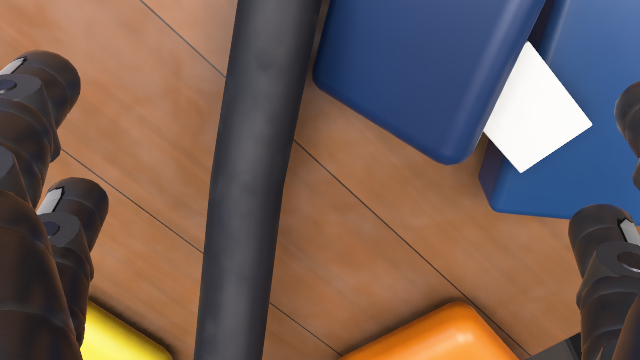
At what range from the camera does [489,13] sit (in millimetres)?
243

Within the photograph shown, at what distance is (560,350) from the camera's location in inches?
27.39

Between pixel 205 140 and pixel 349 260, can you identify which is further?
pixel 349 260

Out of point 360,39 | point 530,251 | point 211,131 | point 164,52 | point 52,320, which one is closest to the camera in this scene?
point 52,320

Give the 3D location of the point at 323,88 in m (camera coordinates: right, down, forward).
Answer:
(0.002, -0.059, 0.328)

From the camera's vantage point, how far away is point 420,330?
45.0 cm

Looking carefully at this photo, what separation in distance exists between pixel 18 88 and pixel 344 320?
42.1 centimetres

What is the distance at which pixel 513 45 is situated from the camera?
0.810ft

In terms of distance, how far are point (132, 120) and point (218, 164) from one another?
4.13 inches

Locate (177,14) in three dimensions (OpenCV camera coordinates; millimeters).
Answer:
(-96, -111, 340)

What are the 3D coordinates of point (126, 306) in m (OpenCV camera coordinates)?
(-0.186, 0.122, 0.488)

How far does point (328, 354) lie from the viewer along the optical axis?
1.679 ft

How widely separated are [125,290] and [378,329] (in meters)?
0.243

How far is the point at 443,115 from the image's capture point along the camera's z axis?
27.2 cm

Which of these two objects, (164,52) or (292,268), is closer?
(164,52)

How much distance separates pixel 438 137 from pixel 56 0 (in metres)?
0.267

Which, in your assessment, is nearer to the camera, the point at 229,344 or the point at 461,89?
the point at 461,89

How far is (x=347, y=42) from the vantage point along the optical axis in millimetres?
304

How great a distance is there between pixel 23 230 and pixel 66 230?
0.058 metres

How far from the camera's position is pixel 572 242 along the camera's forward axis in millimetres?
139

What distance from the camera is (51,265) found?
0.223ft

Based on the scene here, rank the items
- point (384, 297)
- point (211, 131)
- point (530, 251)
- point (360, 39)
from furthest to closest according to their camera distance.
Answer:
point (384, 297), point (530, 251), point (211, 131), point (360, 39)
